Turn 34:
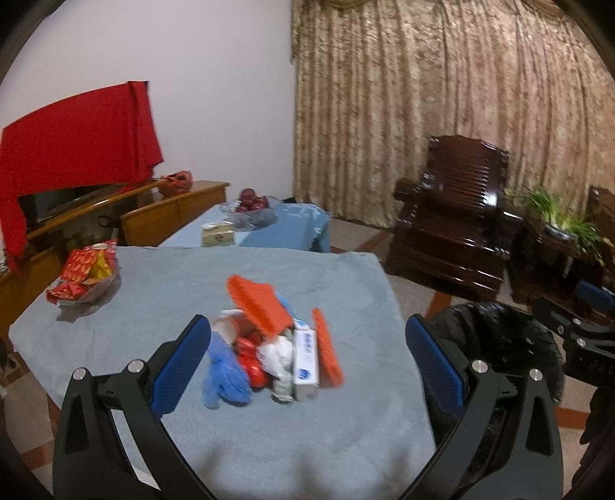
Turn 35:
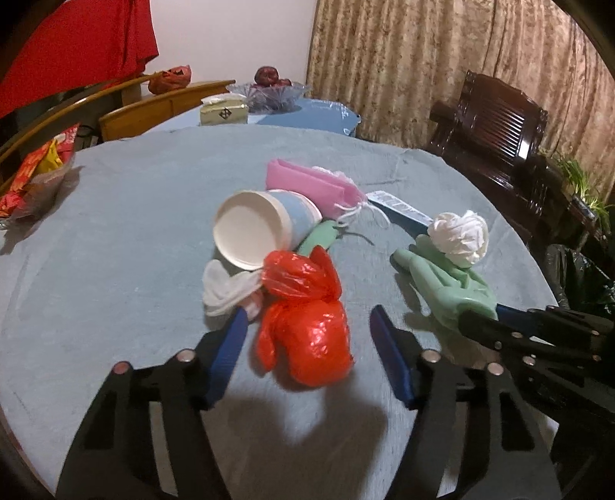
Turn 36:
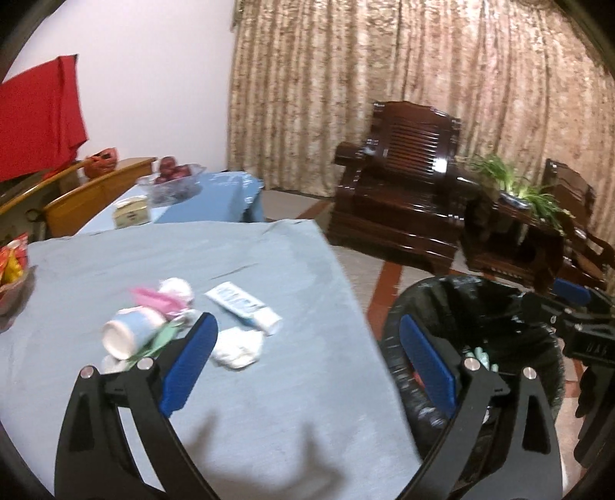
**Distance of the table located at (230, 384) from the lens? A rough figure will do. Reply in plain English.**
Looks like 232mm.

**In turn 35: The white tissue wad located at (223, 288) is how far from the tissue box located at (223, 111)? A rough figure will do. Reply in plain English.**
~503mm

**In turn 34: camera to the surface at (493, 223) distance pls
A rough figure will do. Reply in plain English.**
Around 1253mm.

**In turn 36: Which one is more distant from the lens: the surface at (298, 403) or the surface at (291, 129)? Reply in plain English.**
Probably the surface at (291, 129).

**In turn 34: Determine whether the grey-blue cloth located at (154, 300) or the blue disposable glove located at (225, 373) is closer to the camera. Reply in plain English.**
That would be the blue disposable glove.

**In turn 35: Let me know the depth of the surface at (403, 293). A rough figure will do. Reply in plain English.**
About 182mm.

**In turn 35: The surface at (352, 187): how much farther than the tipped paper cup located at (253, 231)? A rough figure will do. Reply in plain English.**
About 54mm.

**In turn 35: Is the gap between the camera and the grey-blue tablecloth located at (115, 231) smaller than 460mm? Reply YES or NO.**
YES

